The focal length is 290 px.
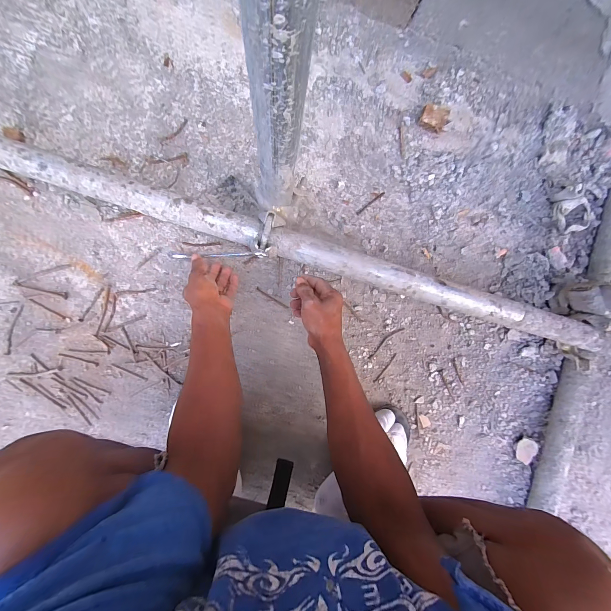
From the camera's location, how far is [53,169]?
1.470ft

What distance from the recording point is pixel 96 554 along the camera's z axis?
0.182m

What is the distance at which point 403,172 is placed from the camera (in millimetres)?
600

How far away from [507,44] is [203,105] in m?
0.569

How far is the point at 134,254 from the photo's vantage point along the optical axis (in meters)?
0.563

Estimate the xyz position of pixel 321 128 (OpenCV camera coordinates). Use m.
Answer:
(0.033, -0.355, 0.587)

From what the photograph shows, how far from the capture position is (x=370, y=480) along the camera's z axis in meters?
0.334

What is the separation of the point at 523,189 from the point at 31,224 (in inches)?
38.55

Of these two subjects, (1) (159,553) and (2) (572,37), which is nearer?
(1) (159,553)

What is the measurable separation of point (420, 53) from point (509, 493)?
3.097 feet

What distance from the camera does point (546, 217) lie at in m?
0.619

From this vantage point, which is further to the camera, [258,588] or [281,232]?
[281,232]

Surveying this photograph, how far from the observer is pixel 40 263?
1.808ft

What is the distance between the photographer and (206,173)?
22.62 inches

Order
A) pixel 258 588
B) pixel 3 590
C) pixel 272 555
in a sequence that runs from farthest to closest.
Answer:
pixel 272 555
pixel 258 588
pixel 3 590

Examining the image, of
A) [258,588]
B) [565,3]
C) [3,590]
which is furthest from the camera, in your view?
[565,3]

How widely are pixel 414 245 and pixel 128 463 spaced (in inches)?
23.10

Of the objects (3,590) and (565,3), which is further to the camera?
(565,3)

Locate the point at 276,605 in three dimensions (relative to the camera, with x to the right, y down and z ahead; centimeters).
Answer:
(-2.0, 20.4, 19.9)

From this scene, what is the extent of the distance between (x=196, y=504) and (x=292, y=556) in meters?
0.090

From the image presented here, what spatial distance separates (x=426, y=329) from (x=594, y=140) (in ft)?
1.751

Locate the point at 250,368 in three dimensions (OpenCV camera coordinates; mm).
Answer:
(-111, 128, 591)

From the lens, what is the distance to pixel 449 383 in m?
0.627
